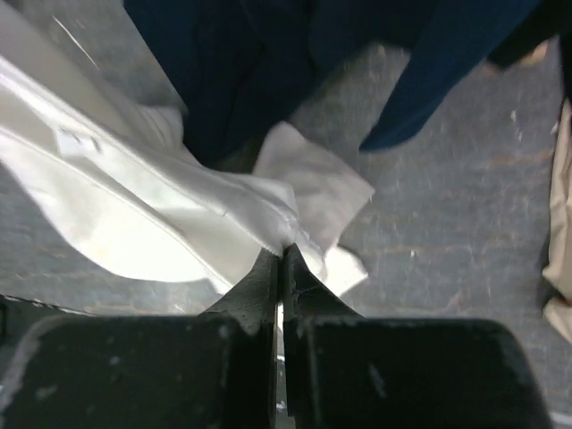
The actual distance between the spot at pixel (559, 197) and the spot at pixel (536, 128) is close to 8.0 centimeters.
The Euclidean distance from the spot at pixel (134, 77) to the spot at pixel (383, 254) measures 34.8 centimeters.
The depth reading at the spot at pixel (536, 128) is 37.9 centimeters.
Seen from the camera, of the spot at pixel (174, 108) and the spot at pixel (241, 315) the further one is the spot at pixel (174, 108).
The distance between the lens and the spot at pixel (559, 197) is 37.6 centimeters.
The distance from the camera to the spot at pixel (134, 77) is 39.3 centimeters.
